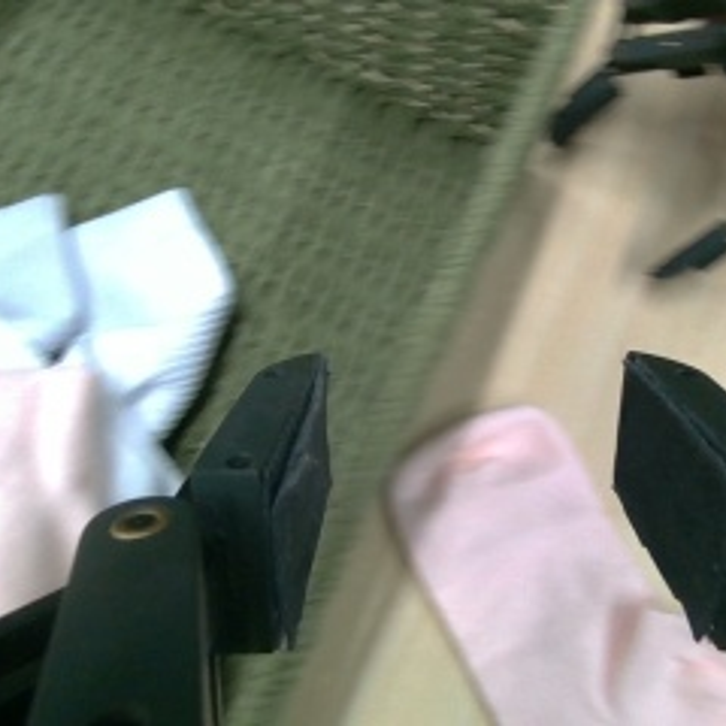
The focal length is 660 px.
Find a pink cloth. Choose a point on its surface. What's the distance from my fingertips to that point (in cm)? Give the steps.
Where the fingertips would meet: pixel (471, 400), depth ≈ 11.2 cm
Pink cloth: pixel (579, 657), depth ≈ 25.1 cm
Forward = object depth − fingertip depth = 25.1 − 11.2 = 13.9 cm
Right of the fingertips ≈ 5.5 cm
Down from the fingertips ≈ 10.7 cm
Straight-line distance = √(forward² + right² + down²) = √(13.9² + 5.5² + 10.7²) = 18.4 cm
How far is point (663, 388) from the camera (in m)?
0.089
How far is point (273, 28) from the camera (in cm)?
30.8
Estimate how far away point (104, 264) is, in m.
0.261
